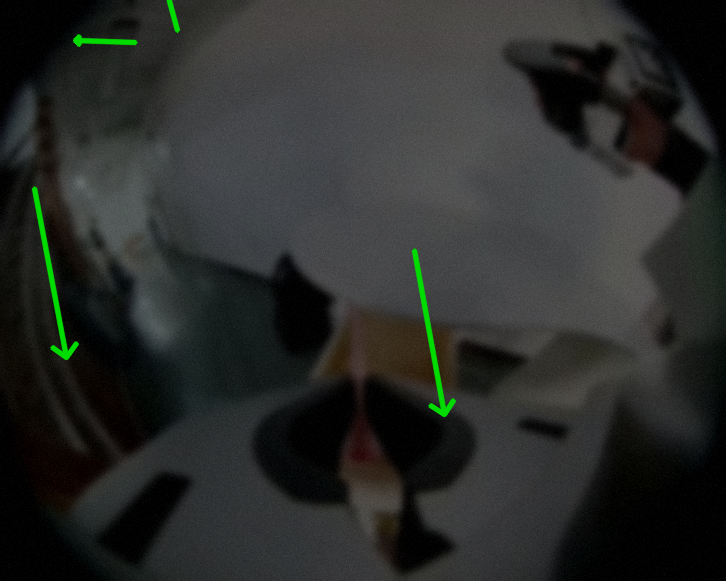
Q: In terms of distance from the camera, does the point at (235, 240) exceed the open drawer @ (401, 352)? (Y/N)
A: Y
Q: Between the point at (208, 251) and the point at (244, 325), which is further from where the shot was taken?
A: point at (208, 251)
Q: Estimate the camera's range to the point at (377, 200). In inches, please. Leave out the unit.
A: 27.1
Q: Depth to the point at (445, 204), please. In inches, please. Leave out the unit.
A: 23.5
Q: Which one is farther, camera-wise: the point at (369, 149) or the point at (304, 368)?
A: point at (304, 368)
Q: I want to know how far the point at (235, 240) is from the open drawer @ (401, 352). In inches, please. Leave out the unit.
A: 60.5
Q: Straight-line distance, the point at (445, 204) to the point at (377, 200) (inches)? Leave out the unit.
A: 11.2
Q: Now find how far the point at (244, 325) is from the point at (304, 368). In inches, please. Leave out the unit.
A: 23.2
